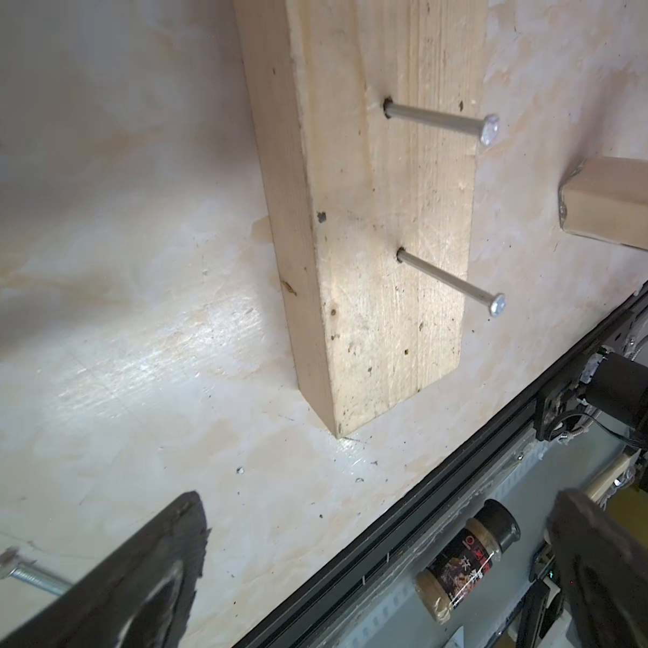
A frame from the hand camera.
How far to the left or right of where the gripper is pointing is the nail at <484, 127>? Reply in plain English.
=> 3 cm right to line up with the nail at <484, 127>.
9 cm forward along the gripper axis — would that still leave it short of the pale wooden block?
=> nope
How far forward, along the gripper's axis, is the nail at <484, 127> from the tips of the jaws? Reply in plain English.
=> The nail at <484, 127>: 5 cm.
